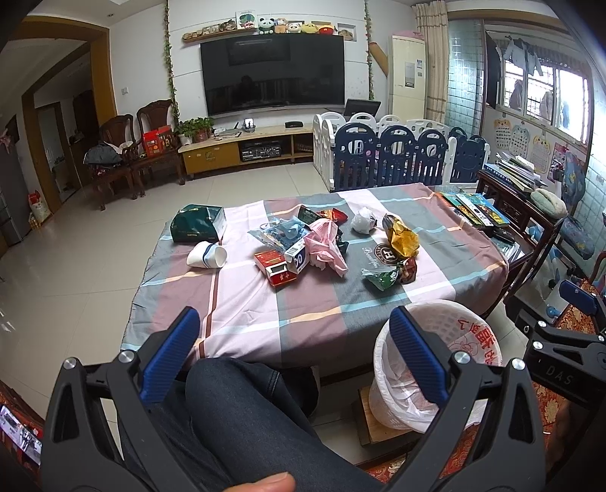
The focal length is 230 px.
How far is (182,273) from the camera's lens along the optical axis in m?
0.545

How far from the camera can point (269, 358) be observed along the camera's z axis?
0.391 m

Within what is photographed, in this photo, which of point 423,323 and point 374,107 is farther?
point 374,107

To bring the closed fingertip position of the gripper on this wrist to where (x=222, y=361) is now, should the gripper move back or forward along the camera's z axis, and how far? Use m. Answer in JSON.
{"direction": "forward", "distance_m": 0.198}

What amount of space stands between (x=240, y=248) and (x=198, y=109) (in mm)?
2525

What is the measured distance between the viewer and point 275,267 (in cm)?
50.2

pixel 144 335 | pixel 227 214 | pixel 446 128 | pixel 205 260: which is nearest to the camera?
pixel 144 335

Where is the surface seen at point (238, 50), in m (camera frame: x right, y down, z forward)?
(-0.623, -2.190, 1.901)

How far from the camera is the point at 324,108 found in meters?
2.545

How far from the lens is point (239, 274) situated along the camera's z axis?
21.25 inches

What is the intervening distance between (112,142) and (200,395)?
10.640 feet

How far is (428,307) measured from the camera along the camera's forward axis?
41.5cm

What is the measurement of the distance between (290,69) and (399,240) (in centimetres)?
262.4

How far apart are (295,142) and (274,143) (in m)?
0.249

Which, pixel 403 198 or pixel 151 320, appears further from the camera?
pixel 403 198

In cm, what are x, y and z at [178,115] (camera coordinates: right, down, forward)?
(-138.5, -155.3, 226.0)

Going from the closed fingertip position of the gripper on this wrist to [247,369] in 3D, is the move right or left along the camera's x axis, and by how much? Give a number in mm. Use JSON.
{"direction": "left", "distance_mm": 74}

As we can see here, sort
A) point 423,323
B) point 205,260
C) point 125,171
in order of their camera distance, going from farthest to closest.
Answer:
point 125,171 > point 205,260 > point 423,323

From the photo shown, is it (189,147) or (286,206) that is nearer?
(286,206)

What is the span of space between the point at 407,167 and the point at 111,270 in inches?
100.13

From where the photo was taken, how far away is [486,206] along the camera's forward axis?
701 mm

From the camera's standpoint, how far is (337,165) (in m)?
1.744

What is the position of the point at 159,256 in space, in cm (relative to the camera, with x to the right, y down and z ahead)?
(-38.7, 3.6, 59.4)

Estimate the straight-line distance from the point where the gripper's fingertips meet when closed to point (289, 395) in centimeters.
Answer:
29.2

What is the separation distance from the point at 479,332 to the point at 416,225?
387mm

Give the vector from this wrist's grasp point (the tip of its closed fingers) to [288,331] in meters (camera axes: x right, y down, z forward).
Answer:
(-0.008, 0.128, 0.278)

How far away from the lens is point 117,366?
0.060 meters
